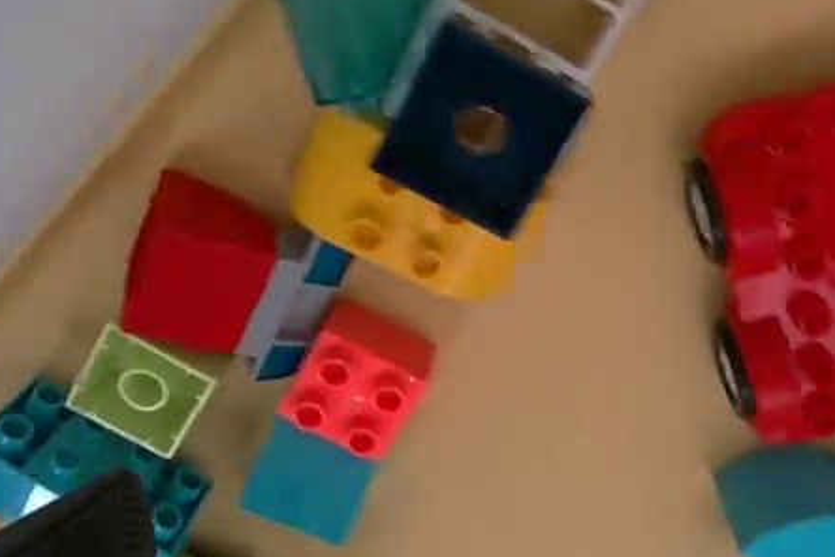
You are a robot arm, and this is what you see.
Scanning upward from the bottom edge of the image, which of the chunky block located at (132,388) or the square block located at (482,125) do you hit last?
the square block
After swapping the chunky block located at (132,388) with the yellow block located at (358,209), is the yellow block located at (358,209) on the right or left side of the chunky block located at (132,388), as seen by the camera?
left
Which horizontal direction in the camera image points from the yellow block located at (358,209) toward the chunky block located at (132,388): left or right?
left
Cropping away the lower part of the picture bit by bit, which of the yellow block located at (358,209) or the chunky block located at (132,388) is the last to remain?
the yellow block
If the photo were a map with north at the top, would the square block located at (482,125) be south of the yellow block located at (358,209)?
no
